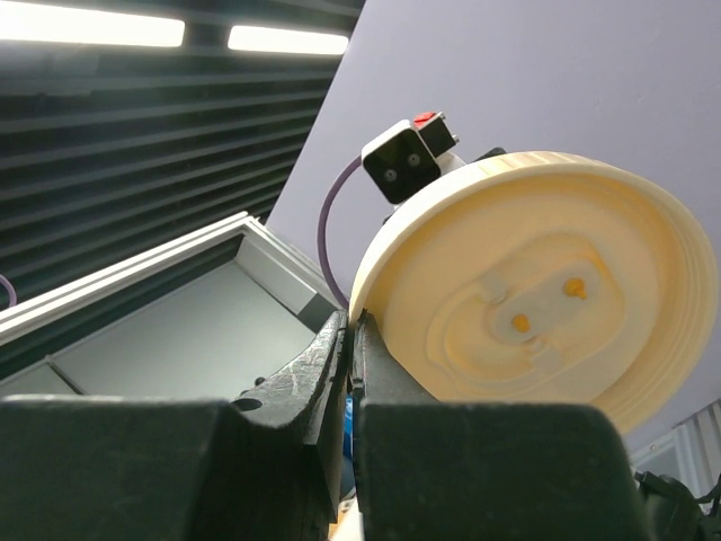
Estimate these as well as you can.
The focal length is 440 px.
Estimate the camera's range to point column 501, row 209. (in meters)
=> roughly 0.135 meters
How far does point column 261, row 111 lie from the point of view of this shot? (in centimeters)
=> roughly 330.7 centimeters
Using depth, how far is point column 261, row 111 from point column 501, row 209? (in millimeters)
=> roughly 3479 millimeters
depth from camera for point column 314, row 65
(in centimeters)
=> roughly 333.7 centimeters
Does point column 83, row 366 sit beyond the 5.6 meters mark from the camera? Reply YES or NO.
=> NO
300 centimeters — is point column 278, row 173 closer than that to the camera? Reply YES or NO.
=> NO
